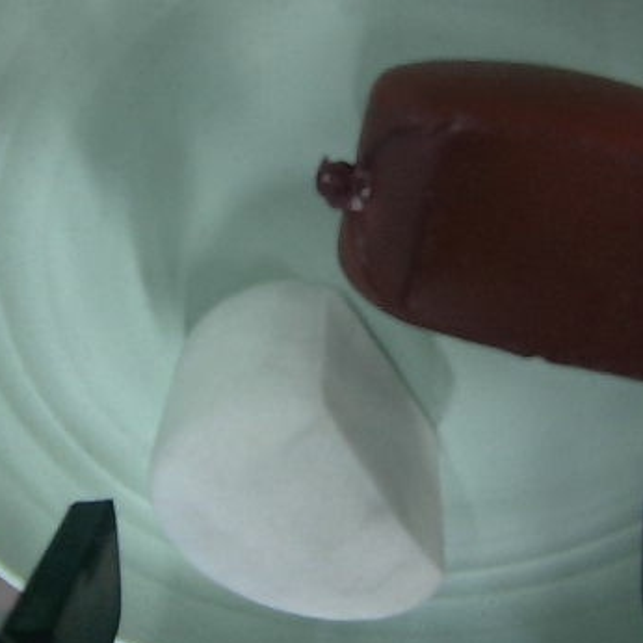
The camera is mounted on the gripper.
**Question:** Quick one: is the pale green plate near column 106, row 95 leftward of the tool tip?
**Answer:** Yep.

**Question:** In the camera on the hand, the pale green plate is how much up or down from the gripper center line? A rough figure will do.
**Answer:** 8 centimetres up.

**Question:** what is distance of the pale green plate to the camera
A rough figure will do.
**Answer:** Around 14 centimetres.

